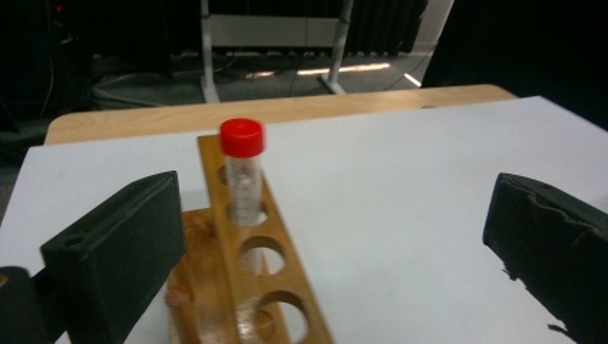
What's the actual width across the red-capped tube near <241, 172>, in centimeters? 1.7 centimeters
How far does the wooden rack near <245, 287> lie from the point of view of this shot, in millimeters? 133 millimeters
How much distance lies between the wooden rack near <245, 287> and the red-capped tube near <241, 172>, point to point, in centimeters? 5.1 centimeters
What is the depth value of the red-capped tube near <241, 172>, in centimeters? 14.7 centimeters
